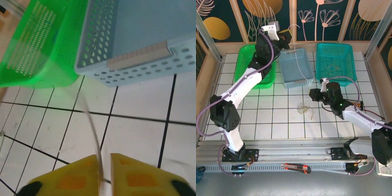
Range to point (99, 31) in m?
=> 0.336 metres
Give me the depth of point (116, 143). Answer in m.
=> 0.274 metres
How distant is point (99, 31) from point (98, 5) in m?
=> 0.057 metres
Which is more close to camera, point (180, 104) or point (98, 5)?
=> point (180, 104)
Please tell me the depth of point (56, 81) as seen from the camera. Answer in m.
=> 0.373 metres
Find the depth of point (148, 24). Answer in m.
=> 0.325 metres
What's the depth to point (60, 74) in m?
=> 0.358 metres
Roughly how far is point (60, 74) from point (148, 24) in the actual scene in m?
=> 0.195 metres
